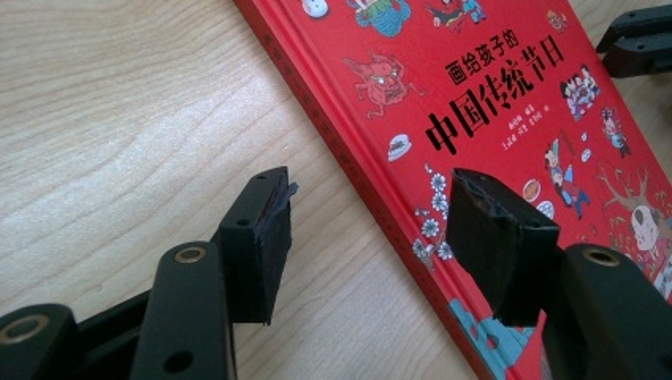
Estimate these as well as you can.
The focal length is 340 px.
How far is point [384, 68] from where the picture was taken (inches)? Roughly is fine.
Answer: Roughly 5 inches from the viewpoint.
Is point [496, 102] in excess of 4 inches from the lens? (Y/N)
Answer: Y.
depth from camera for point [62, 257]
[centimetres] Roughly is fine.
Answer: I'd estimate 9 centimetres.
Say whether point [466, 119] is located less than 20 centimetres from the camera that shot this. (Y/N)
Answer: Y.
